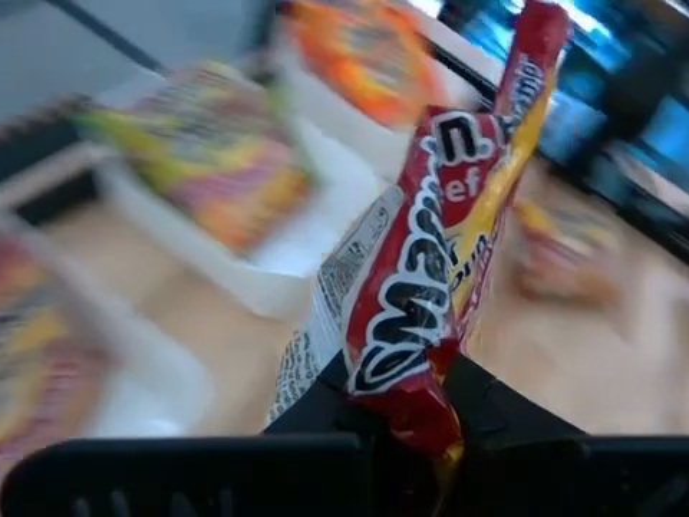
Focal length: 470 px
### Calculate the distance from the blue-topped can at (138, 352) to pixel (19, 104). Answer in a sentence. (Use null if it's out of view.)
null

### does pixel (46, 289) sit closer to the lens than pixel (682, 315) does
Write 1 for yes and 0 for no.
1

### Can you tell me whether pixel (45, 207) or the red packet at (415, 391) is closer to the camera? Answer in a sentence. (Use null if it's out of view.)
The red packet at (415, 391) is nearer.

